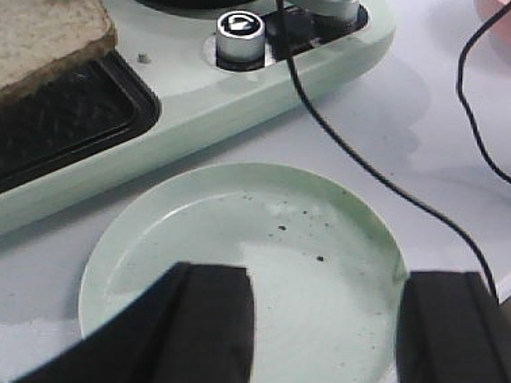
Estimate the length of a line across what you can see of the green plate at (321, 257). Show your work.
Physical size: about 18.2 cm
Opposite edges: (132, 203), (381, 379)
Size in pixels = sqrt((381 - 132)^2 + (379 - 203)^2) = 305 px
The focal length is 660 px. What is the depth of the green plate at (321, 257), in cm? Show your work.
Distance from the camera = focal length * physical size / size in pixels = 660 * 18.2 / 305 = 39.4 cm
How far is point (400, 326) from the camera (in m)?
0.112
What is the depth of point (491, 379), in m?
0.086
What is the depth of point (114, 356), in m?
0.084
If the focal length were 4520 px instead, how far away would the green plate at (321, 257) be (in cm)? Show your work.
Distance from the camera = focal length * physical size / size in pixels = 4520 * 18.2 / 305 = 269.7 cm
